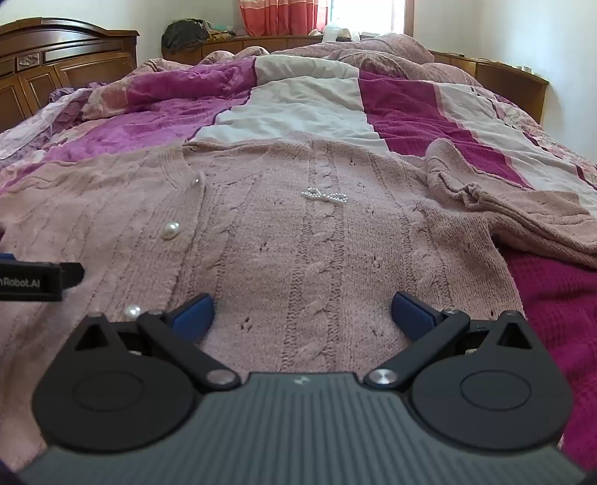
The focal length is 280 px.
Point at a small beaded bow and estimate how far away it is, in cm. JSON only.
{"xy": [324, 196], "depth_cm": 21.5}
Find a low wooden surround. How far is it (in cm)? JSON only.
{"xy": [504, 78], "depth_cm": 147.4}
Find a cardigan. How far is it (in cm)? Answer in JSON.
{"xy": [299, 243], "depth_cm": 17.1}
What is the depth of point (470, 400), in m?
0.042
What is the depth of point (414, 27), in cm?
202.9
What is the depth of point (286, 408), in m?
0.047
